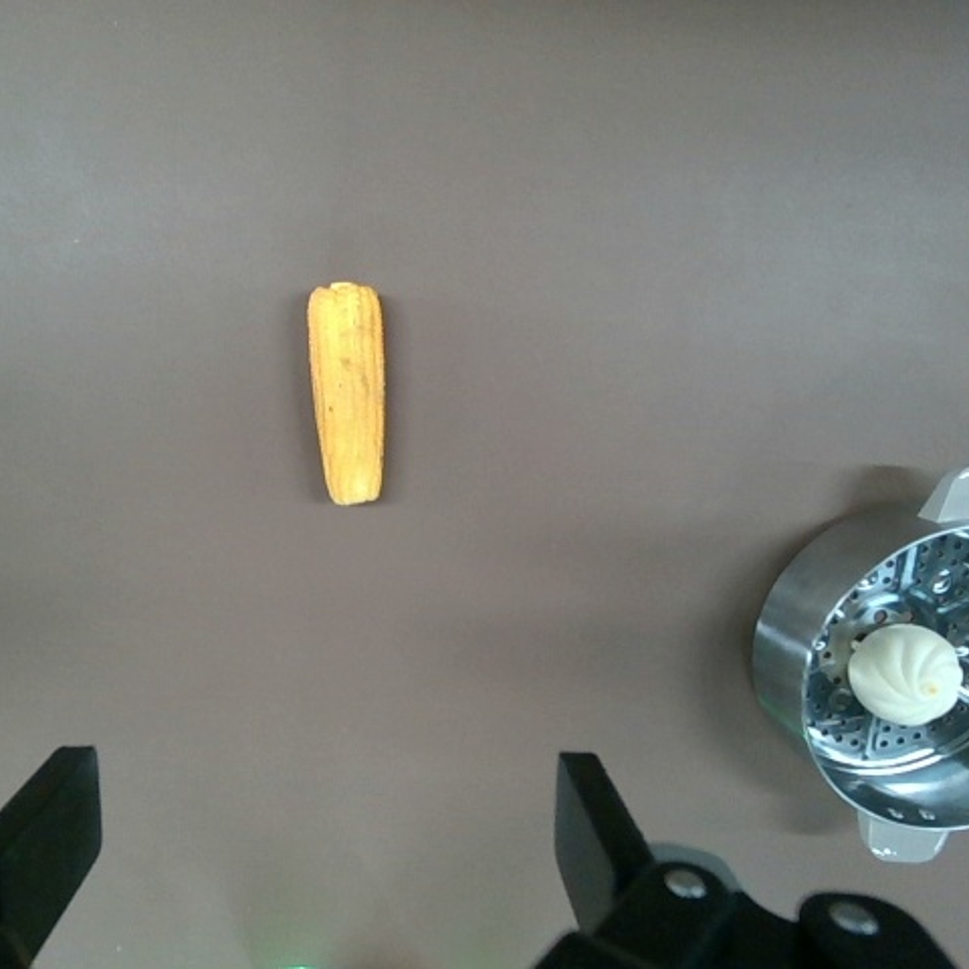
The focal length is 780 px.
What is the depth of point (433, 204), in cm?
55.6
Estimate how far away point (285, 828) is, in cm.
65.1
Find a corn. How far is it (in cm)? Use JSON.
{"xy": [348, 362], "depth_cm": 52.9}
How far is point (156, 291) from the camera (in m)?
0.564
